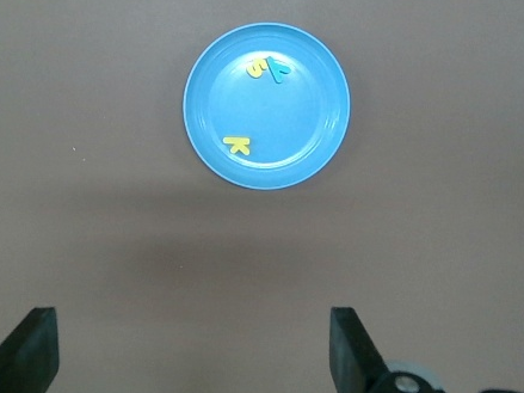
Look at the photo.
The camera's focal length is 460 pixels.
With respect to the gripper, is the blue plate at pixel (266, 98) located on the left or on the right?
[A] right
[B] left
A

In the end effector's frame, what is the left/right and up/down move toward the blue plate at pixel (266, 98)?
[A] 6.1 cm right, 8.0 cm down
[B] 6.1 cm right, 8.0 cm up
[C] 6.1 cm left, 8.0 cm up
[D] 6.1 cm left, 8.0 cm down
B

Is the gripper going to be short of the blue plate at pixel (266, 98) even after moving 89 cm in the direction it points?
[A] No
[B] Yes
A

